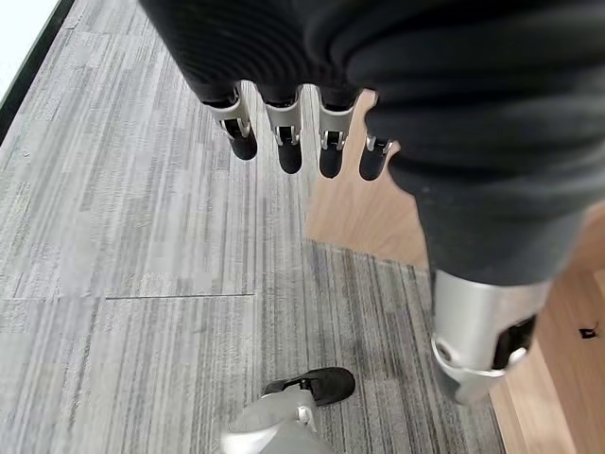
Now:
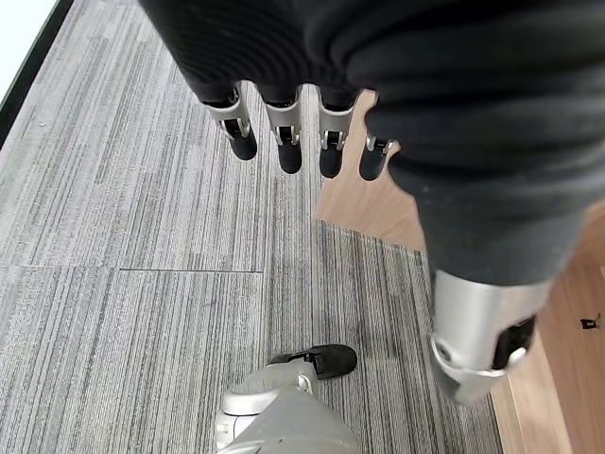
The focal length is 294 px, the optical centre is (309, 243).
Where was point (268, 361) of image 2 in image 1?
[263, 389]
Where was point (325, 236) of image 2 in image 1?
[316, 255]
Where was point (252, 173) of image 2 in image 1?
[241, 194]
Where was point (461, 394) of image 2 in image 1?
on the gripper
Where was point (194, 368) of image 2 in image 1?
[185, 400]
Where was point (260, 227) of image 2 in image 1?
[250, 248]
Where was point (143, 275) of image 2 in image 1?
[130, 304]
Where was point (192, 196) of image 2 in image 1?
[179, 220]
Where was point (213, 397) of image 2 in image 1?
[205, 431]
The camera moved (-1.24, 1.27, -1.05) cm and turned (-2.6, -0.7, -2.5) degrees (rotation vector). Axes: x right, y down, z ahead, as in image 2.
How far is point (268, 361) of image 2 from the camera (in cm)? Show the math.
Same point in image 1: (263, 389)
Lens distortion: small
Corrected for the turn = (263, 389) rotated by (2.6, 0.7, 2.5) degrees = (262, 370)
Parallax in y = 370 - 361 = 9 px, too small to triangulate
Depth by eye ≈ 59.7 cm
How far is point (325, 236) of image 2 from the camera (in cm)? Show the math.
Same point in image 1: (316, 255)
Lens distortion: small
Corrected for the turn = (316, 255) rotated by (2.6, 0.7, 2.5) degrees = (319, 242)
Parallax in x = 319 - 325 = -6 px, too small to triangulate
Depth by eye ≈ 71.7 cm
